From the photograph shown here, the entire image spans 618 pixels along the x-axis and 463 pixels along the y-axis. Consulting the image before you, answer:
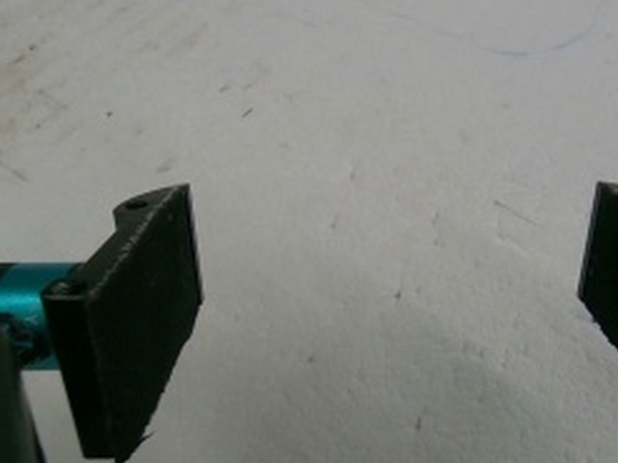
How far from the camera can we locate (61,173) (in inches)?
6.50

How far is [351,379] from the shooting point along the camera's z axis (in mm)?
126

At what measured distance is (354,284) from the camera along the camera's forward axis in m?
0.14

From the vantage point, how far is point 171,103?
0.18 m

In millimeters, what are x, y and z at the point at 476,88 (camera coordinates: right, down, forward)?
(57, -48, 181)

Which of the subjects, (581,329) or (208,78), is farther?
(208,78)

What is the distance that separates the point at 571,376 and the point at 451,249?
1.72 inches

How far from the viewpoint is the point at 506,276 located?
0.14 m

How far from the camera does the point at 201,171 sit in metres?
0.16

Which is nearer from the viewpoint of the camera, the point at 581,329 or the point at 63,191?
the point at 581,329

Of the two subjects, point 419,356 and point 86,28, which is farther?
point 86,28

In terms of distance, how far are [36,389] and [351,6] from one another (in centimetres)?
16.7

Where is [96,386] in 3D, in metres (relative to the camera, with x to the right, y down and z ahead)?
(-0.027, 0.020, 0.072)

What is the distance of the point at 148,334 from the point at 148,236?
0.01m

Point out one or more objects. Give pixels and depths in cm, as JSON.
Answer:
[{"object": "bare white mat", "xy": [416, 111], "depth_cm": 17.6}]

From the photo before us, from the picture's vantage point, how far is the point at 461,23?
0.20 m

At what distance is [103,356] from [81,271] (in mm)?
13

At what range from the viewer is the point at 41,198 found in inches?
6.30
